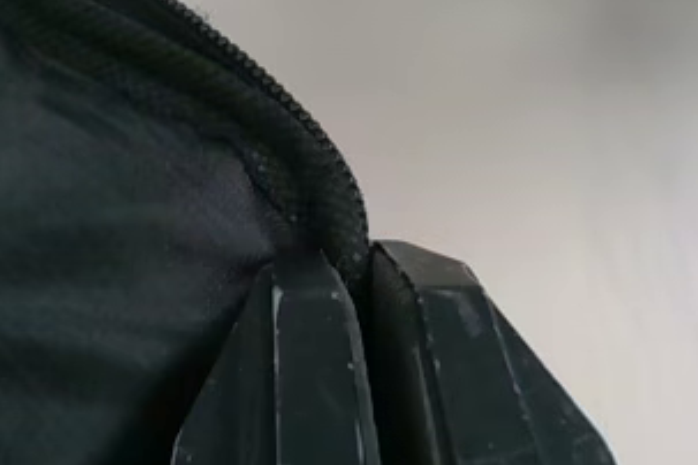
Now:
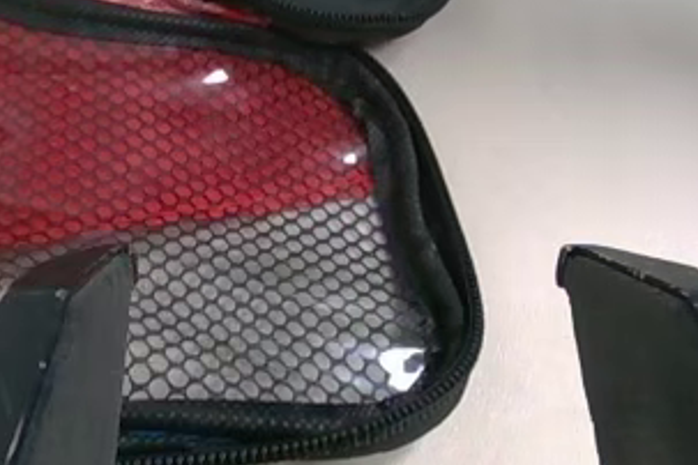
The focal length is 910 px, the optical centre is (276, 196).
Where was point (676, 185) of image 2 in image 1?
out of view
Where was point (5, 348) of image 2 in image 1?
on the gripper
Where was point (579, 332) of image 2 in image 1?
on the gripper
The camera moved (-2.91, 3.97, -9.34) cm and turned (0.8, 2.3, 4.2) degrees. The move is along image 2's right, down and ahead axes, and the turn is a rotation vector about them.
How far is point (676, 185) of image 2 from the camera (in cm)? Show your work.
Match in image 1: out of view, so can't triangulate
Estimated depth ≈ 21.9 cm
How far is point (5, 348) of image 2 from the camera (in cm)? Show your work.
Match in image 1: it moves with the camera, so can't triangulate
Estimated depth ≈ 7.2 cm
